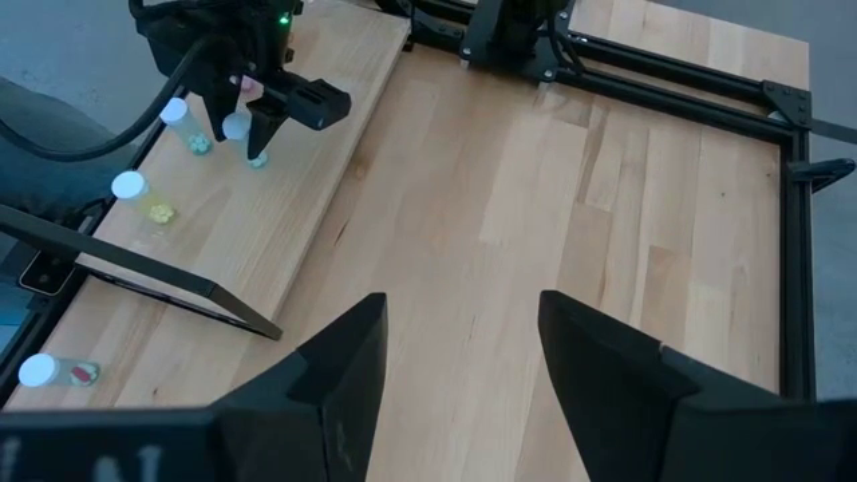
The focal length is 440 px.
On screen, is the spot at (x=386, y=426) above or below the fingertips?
Below.
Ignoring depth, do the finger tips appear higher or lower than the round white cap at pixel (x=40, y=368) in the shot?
Higher.
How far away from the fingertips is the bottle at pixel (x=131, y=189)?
37.6 cm.
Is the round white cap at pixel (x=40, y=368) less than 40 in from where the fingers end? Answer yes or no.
Yes.
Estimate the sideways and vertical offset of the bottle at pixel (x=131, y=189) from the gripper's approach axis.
26.5 cm left and 3.4 cm down.
